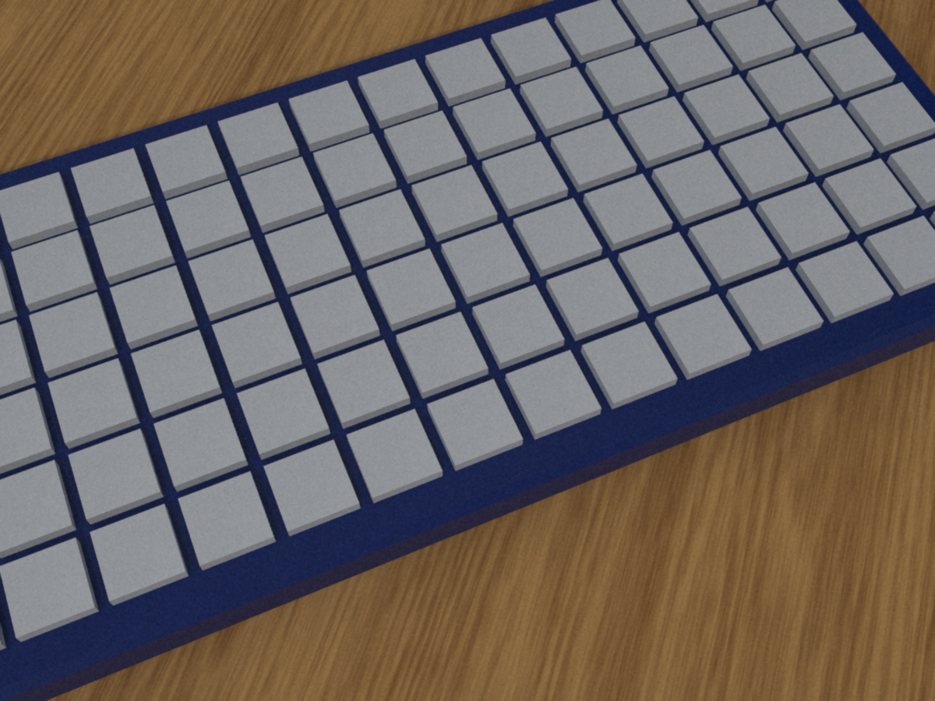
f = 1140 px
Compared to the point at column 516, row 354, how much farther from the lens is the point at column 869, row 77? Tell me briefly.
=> By about 40 mm.
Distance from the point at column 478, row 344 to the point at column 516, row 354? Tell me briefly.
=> Just about 10 mm.
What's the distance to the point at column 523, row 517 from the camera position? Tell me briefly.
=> It's roughly 259 mm from the lens.
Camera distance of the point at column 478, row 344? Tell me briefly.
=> Close to 264 mm.
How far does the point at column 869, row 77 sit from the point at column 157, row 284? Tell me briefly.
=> That's roughly 189 mm.
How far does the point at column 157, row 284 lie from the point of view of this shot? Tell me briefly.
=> Depth: 268 mm.
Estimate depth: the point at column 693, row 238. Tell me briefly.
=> Its depth is about 276 mm.
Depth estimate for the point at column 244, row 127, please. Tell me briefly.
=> Depth: 291 mm.
